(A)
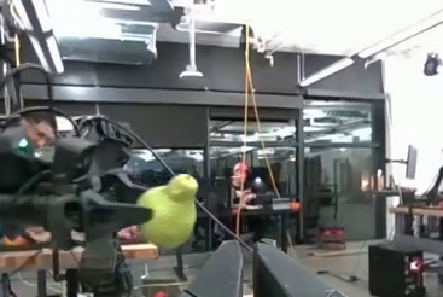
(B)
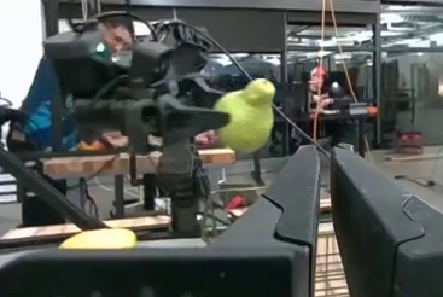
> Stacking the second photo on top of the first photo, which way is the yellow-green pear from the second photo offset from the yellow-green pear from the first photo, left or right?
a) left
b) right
b
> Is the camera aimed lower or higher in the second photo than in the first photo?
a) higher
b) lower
b
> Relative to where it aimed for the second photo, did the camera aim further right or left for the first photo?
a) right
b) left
a
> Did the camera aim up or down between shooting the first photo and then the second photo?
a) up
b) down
b
